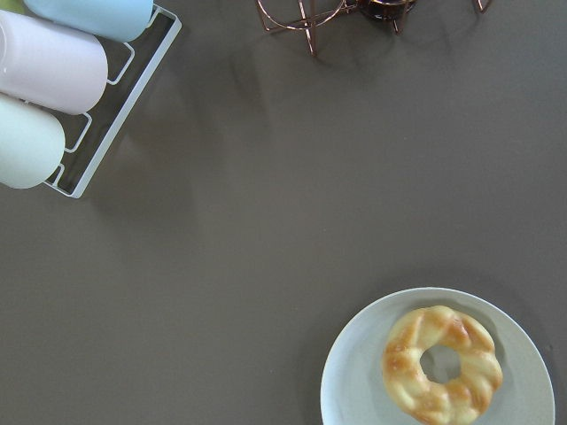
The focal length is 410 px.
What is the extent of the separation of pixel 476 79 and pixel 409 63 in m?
0.067

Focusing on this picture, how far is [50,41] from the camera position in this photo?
1.048 feet

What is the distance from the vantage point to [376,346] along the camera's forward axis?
39.0cm

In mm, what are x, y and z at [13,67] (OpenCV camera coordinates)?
(-200, -109, 303)

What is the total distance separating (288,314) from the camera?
1.336 feet

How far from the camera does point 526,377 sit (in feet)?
1.193

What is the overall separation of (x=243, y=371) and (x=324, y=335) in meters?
0.088

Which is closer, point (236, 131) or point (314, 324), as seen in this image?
point (314, 324)

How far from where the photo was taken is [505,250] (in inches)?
15.41

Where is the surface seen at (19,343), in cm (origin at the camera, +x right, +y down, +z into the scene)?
(-28.0, 13.7, 43.4)

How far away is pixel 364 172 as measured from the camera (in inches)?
16.33

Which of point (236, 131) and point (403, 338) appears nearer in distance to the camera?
point (403, 338)

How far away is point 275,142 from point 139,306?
220 millimetres

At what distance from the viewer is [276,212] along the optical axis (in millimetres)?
420

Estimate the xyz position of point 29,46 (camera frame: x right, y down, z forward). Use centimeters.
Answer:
(-19.0, -12.6, 30.7)

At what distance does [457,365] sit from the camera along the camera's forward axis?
1.242 feet

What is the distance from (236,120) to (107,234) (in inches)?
7.19

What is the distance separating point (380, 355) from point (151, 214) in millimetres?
271

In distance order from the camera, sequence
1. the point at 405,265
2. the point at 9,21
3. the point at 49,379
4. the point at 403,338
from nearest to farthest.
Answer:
the point at 9,21 < the point at 403,338 < the point at 405,265 < the point at 49,379

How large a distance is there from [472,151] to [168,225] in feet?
1.035

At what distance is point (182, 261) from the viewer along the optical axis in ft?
1.395

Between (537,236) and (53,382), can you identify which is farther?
(53,382)

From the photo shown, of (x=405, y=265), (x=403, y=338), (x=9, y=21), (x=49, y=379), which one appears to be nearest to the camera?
(x=9, y=21)
